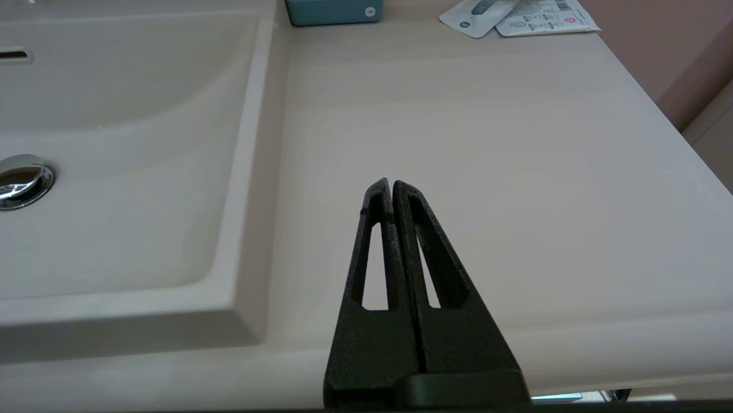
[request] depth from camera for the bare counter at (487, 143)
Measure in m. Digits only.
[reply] 0.339
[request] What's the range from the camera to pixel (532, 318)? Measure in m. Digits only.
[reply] 0.243
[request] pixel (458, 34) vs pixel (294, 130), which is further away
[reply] pixel (458, 34)
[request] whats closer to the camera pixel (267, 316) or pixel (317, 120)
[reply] pixel (267, 316)
